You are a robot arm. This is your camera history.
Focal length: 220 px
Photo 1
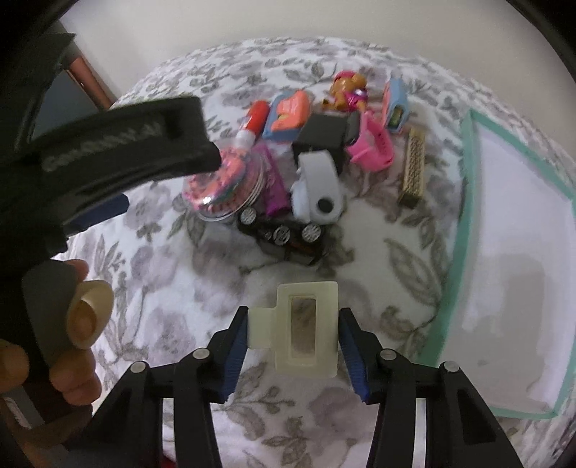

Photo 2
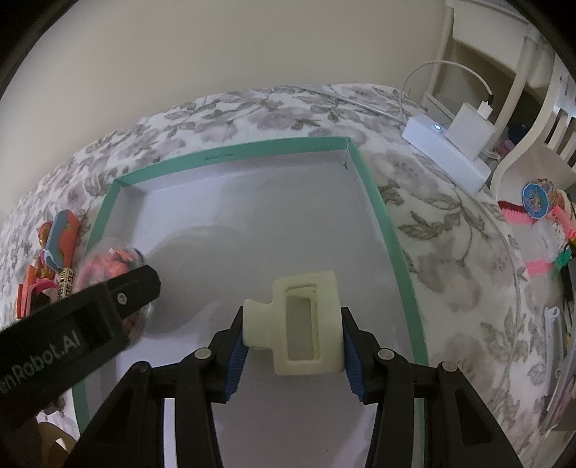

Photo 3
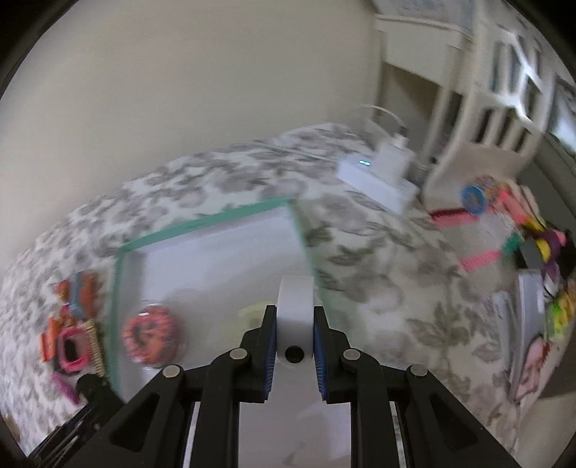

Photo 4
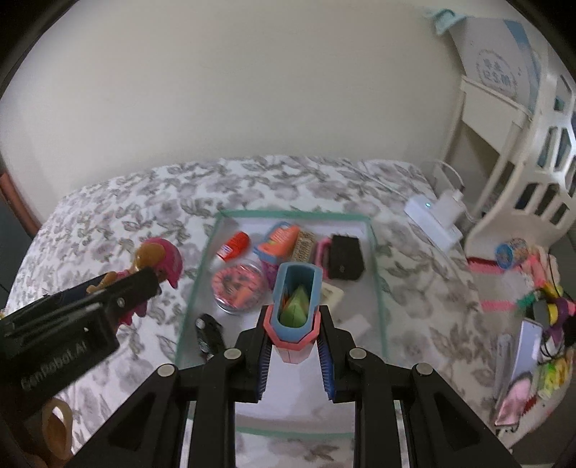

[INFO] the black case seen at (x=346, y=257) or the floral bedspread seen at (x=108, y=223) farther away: floral bedspread
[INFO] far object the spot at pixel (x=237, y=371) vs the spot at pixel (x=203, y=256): spot at pixel (x=203, y=256)
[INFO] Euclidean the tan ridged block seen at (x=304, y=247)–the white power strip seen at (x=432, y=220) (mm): 224
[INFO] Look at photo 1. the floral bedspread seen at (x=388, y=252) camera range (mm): 150
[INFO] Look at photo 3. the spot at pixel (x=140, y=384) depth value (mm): 162
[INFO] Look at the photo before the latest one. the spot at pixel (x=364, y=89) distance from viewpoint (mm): 378
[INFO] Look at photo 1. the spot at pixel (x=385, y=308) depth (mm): 139
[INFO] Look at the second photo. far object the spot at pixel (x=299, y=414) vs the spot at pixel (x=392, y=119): spot at pixel (x=392, y=119)
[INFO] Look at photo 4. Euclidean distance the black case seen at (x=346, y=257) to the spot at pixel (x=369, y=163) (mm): 321
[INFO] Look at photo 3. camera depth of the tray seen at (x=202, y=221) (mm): 244
